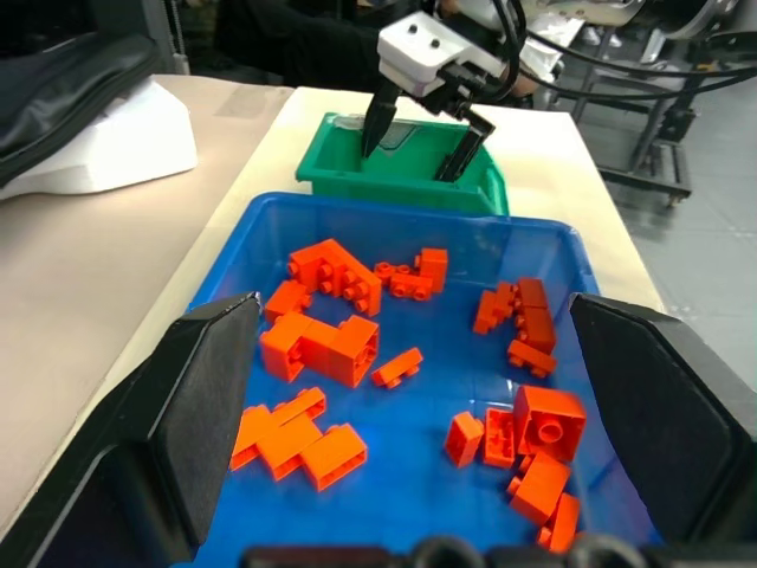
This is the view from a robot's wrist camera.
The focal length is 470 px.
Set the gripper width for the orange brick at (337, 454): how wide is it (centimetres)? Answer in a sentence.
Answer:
The estimated width of the orange brick at (337, 454) is 3.0 cm.
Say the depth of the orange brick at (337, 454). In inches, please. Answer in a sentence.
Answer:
The camera is separated from the orange brick at (337, 454) by 9.1 in.
